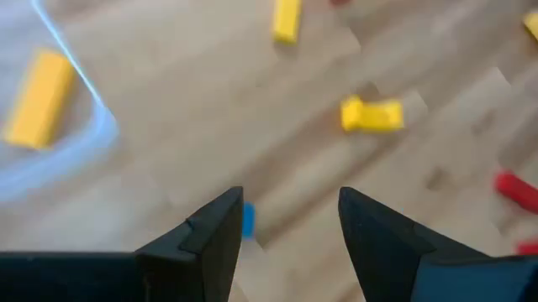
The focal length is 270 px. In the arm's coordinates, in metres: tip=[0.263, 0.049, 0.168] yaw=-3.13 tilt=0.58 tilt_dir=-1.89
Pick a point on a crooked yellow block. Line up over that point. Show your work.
Crooked yellow block: pixel (30, 127)
Where the gripper would land: (244, 206)
Offset right in the image ≈ -0.195 m
Offset up in the image ≈ 0.068 m
Image right, in the arm's axes = (cos(yaw), sin(yaw)) = (cos(-3.13), sin(-3.13)) = (-1.000, -0.012)
Image up, in the arm's axes = (-sin(yaw), cos(yaw)) = (0.012, -1.000)
Move = offset right * image right + offset up * image up = -0.195 * (-1.000, -0.012) + 0.068 * (0.012, -1.000) = (0.196, -0.066) m
Target = tip + move = (0.263, 0.049) + (0.196, -0.066) = (0.459, -0.017) m
Distance to move = sqrt(0.196^2 + (-0.066)^2) = 0.207 m
Already lined up (within 0.02 m)? 0.207 >= 0.02, so no
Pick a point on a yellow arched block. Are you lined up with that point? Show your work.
Yellow arched block: pixel (376, 117)
Where the gripper would land: (244, 206)
Offset right in the image ≈ 0.150 m
Offset up in the image ≈ 0.103 m
Image right, in the arm's axes = (cos(yaw), sin(yaw)) = (cos(-3.13), sin(-3.13)) = (-1.000, -0.012)
Image up, in the arm's axes = (-sin(yaw), cos(yaw)) = (0.012, -1.000)
Move = offset right * image right + offset up * image up = 0.150 * (-1.000, -0.012) + 0.103 * (0.012, -1.000) = (-0.149, -0.105) m
Target = tip + move = (0.263, 0.049) + (-0.149, -0.105) = (0.114, -0.056) m
Distance to move = sqrt((-0.149)^2 + (-0.105)^2) = 0.182 m
Lined up (within 0.02 m)? 0.182 >= 0.02, so no
